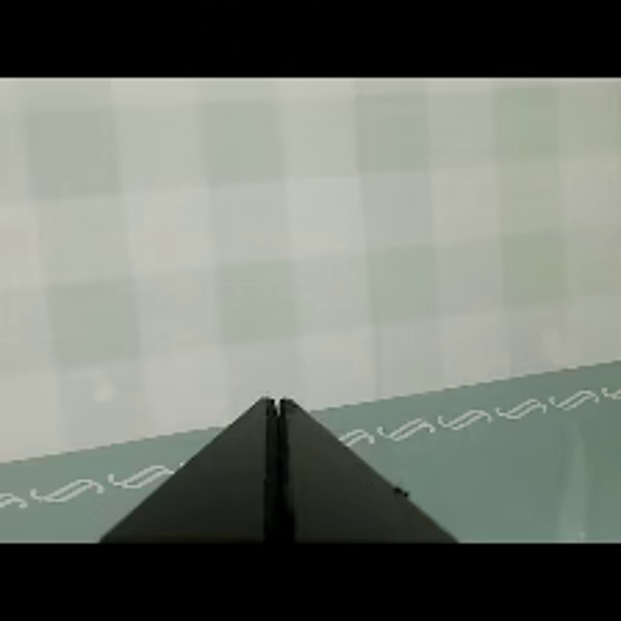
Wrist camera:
Question: Range to pixel (192,408)?
Answer: 330 millimeters

Question: What's the camera depth reading for pixel (328,403)?
Answer: 347 millimeters

Question: depth from camera for pixel (417,306)
Answer: 354 millimeters

Question: I want to know how far pixel (134,134) is from the camera.
Answer: 314 millimeters

Question: Checking: how far is pixel (544,170) from my camera right now?
Answer: 368 millimeters

Question: Find how much deeper pixel (514,486) is than pixel (203,309) in this image.
Answer: 49 millimeters

